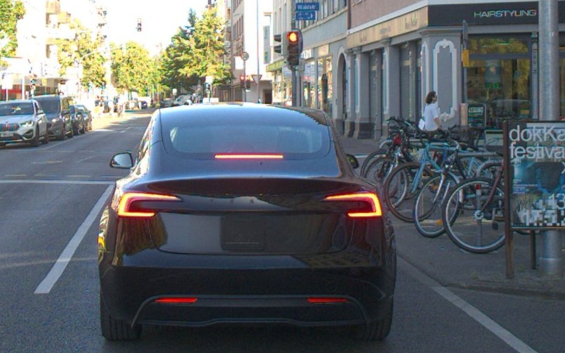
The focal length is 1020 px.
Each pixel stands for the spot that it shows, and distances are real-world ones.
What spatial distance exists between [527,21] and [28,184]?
14664mm

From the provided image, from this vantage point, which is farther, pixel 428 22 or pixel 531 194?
pixel 428 22

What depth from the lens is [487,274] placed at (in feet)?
29.4

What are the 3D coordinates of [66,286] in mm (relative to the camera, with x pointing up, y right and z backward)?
(-856, -1771, -8364)

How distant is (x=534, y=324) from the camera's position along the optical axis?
23.2 ft

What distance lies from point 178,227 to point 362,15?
3231 cm

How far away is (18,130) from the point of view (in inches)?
1326

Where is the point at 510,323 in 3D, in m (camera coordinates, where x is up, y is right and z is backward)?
(-0.94, 1.54, -7.17)

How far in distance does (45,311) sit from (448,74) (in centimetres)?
2125

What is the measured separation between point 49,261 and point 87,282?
1179mm

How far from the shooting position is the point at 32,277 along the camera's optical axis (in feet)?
28.3

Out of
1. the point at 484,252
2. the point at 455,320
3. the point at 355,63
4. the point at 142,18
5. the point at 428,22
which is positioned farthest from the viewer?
the point at 142,18

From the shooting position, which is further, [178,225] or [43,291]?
[43,291]

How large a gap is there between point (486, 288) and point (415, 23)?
21150 mm

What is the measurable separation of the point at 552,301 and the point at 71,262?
424cm

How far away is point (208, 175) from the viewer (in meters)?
5.78

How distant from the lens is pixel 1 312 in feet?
24.1

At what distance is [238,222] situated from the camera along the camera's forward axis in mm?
5793

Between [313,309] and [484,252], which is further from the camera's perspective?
[484,252]

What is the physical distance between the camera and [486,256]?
9.99m

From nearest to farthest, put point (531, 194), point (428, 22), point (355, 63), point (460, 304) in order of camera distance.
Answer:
point (460, 304) → point (531, 194) → point (428, 22) → point (355, 63)

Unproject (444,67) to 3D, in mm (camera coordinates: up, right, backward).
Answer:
(2767, 4279, -27441)

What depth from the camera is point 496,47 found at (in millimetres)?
32858
